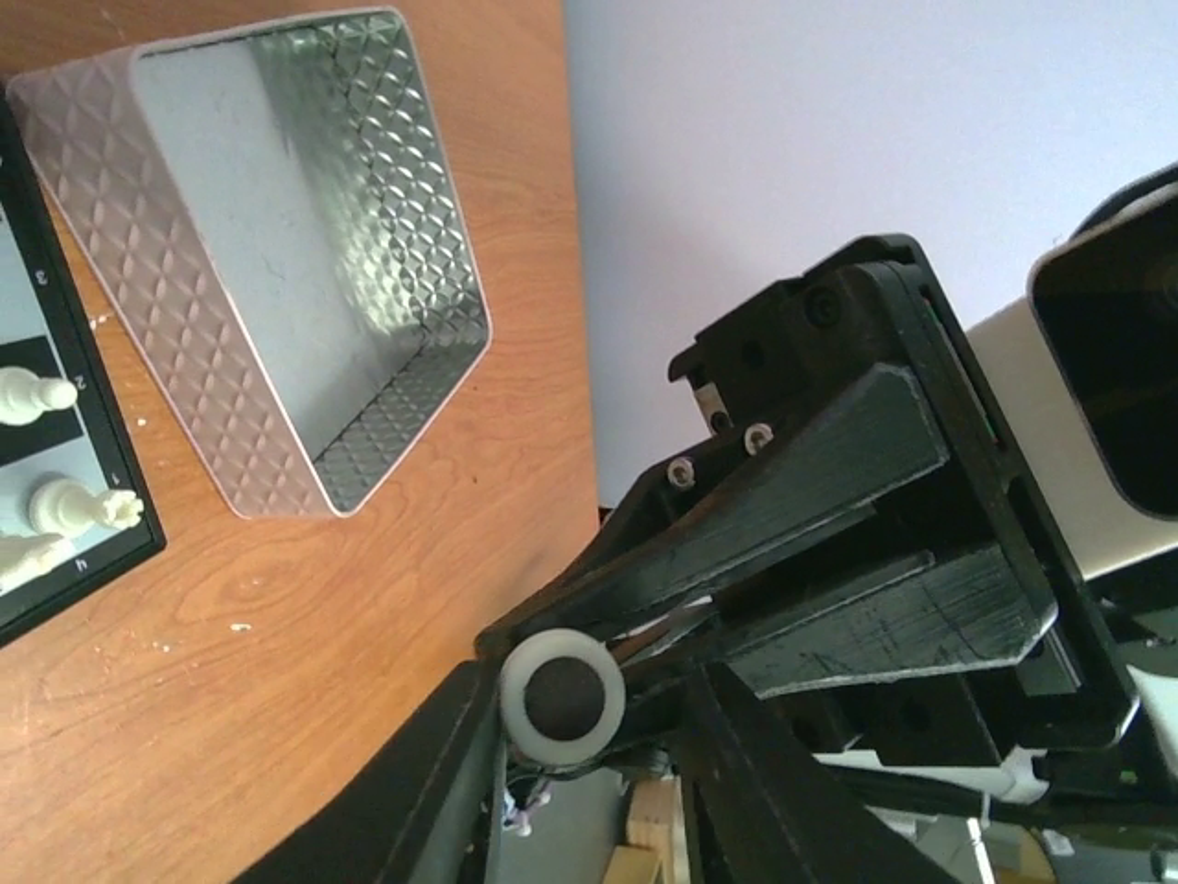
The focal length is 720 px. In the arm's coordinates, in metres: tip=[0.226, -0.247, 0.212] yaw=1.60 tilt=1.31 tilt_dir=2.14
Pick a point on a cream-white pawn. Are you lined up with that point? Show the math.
Cream-white pawn: pixel (46, 551)
Where the gripper would land if lowered vertically: (593, 707)
Gap right in the picture ≈ 0.035 m (as if seen from straight overhead; perspective puts the point's pixel left of the landing spot)
Gap up in the picture ≈ 0.016 m
Picture right, in the arm's axes = (cos(yaw), sin(yaw)) = (cos(1.60), sin(1.60)) = (-0.029, 1.000)
Picture up, in the arm's axes = (-sin(yaw), cos(yaw)) = (-1.000, -0.029)
Move = gap right × picture right + gap up × picture up = 0.035 × (-0.029, 1.000) + 0.016 × (-1.000, -0.029) = (-0.017, 0.035) m
Goal = tip + move = (0.226, -0.247) + (-0.017, 0.035) = (0.209, -0.212) m
Length of the move = √((-0.017)² + 0.035²) = 0.039 m
Lined up (within 0.02 m)? 0.039 ≥ 0.02, so no
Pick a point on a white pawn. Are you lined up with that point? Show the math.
White pawn: pixel (26, 395)
Where the gripper would land if lowered vertically: (593, 707)
Gap right in the picture ≈ 0.041 m (as if seen from straight overhead; perspective puts the point's pixel left of the landing spot)
Gap up in the picture ≈ 0.057 m
Picture right, in the arm's axes = (cos(yaw), sin(yaw)) = (cos(1.60), sin(1.60)) = (-0.029, 1.000)
Picture up, in the arm's axes = (-sin(yaw), cos(yaw)) = (-1.000, -0.029)
Move = gap right × picture right + gap up × picture up = 0.041 × (-0.029, 1.000) + 0.057 × (-1.000, -0.029) = (-0.058, 0.039) m
Goal = tip + move = (0.226, -0.247) + (-0.058, 0.039) = (0.168, -0.208) m
Length of the move = √((-0.058)² + 0.039²) = 0.070 m
Lined up (within 0.02 m)? 0.070 ≥ 0.02, so no
